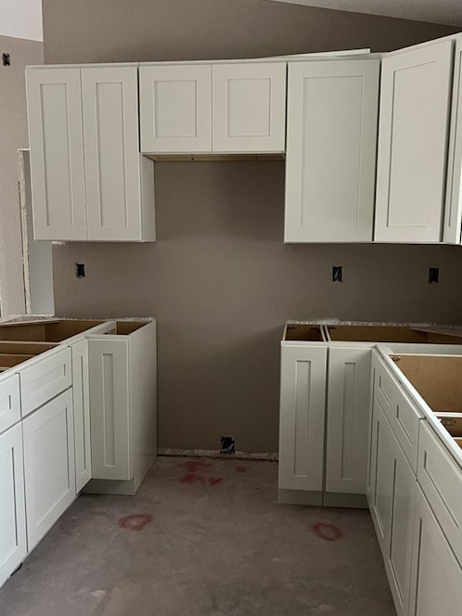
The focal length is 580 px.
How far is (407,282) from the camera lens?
3.41m

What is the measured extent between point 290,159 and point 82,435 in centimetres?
181

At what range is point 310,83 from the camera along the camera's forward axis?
2964 millimetres

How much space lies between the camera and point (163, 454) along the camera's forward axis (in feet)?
12.1

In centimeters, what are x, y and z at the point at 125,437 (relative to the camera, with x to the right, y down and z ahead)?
(-57, 70, 310)

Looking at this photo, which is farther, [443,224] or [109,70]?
[109,70]

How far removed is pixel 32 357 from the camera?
101 inches

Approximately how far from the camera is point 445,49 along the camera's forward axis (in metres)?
2.51

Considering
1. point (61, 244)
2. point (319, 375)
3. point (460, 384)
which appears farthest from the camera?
point (61, 244)

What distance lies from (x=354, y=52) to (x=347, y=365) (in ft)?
5.19

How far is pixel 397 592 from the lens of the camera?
2.06 meters

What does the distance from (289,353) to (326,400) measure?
1.02ft

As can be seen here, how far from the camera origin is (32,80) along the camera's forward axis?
3162 mm

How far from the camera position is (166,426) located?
3685 mm

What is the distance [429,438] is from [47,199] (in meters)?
2.44

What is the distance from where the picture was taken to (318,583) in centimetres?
240

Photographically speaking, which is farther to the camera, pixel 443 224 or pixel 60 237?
pixel 60 237

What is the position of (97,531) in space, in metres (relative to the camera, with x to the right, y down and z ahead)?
(-0.66, 1.10, 2.82)

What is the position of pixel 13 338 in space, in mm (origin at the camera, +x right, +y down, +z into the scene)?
(-1296, 181, 3443)

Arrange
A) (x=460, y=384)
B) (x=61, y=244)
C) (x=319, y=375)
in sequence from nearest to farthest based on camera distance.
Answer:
(x=460, y=384), (x=319, y=375), (x=61, y=244)

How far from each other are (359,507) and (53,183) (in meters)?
2.44

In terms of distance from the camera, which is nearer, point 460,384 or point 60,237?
point 460,384

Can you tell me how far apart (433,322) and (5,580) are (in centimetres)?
259
